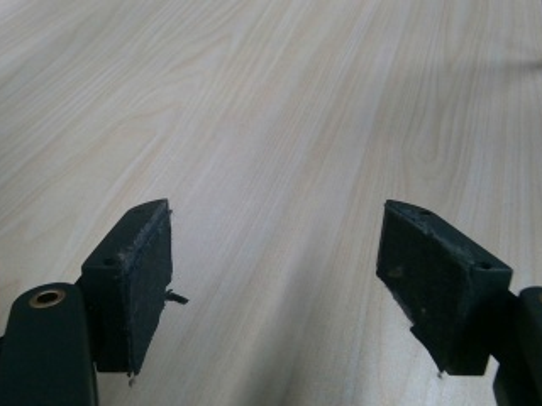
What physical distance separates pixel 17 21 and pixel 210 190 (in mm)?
281

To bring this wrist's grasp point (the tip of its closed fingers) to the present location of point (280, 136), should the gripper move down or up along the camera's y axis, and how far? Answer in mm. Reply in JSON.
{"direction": "up", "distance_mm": 49}

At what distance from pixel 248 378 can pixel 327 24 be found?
0.29m

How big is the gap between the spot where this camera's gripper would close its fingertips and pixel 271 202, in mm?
84

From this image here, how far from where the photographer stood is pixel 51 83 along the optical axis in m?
0.26

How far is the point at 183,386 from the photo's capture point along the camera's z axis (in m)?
0.14

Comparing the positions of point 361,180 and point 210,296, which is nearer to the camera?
point 210,296

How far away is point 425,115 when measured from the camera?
24.3 cm

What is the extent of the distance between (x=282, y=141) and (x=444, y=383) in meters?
0.15

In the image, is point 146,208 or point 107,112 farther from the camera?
point 107,112

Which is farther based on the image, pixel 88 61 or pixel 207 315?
pixel 88 61

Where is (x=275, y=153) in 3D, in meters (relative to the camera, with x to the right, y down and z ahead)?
(0.002, -0.030, 0.220)

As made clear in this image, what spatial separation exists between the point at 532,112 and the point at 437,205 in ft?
0.37

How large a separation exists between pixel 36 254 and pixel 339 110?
196mm

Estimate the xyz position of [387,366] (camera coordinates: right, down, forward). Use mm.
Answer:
(46, 65, 148)

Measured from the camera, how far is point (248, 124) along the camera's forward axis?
0.24m

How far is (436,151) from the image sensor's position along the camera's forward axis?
223 millimetres

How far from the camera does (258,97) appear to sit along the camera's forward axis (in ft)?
0.83

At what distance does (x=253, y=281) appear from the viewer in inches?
6.65

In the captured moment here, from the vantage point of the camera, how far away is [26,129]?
0.752ft

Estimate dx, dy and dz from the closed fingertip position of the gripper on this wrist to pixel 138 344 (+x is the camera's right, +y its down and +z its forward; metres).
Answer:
(-0.030, 0.023, -0.037)

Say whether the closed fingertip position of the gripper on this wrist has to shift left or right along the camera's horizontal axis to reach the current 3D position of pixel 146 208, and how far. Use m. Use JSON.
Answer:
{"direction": "left", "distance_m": 0.035}

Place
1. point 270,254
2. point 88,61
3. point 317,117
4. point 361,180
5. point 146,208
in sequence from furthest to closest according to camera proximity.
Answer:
point 88,61, point 317,117, point 361,180, point 270,254, point 146,208

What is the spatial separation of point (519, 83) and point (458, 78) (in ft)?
0.13

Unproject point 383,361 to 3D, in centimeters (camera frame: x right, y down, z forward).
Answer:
(4.5, 6.3, 14.9)

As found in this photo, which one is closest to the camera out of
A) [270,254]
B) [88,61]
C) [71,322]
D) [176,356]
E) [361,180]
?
[71,322]

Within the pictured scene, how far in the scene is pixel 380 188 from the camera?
0.20m
